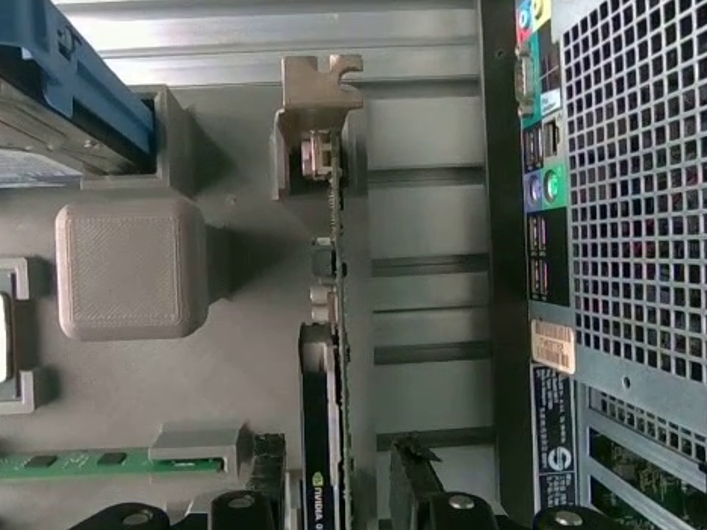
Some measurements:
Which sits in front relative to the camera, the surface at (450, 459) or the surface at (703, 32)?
surface at (703, 32)
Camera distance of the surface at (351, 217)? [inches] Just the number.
10.4
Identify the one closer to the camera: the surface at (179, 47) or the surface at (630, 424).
surface at (630, 424)
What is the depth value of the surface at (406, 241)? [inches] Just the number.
10.7
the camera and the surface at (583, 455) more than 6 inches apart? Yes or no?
yes
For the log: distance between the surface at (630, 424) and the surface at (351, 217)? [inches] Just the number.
5.4
